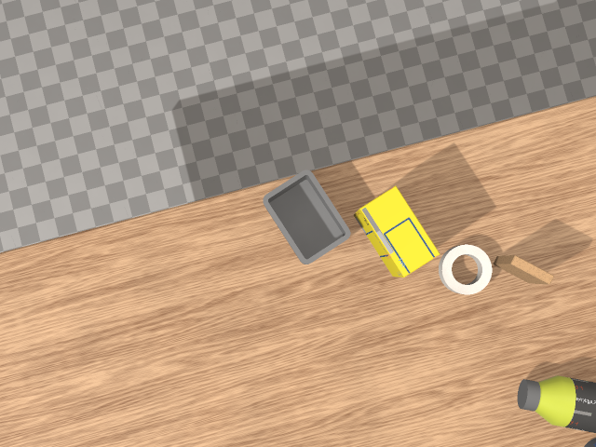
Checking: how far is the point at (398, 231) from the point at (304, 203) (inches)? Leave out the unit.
4.8
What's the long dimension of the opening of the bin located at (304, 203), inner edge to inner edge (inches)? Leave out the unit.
2.9
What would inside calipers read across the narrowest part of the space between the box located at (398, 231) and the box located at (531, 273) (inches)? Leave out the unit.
2.9
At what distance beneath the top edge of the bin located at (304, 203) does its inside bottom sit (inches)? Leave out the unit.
1.5
